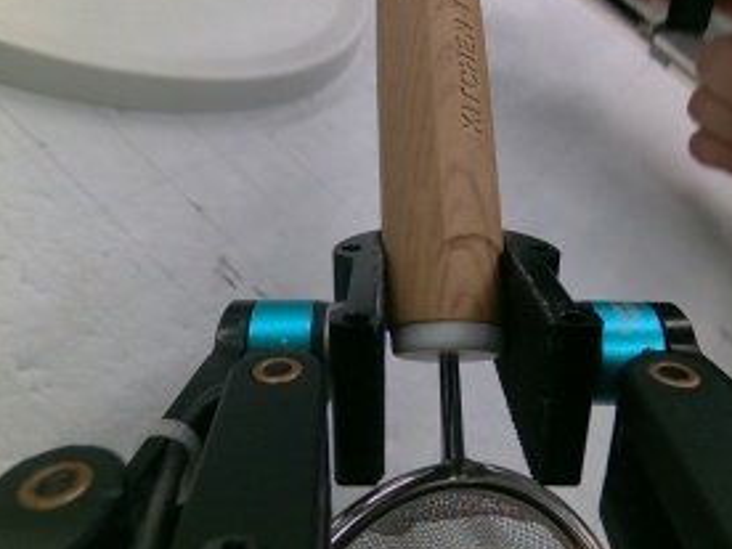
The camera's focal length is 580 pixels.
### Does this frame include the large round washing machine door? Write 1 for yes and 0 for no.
0

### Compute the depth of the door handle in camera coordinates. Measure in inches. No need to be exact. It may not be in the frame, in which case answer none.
none

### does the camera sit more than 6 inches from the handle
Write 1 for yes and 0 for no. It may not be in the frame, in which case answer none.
0

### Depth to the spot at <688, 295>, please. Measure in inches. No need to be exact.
The depth is 9 inches.

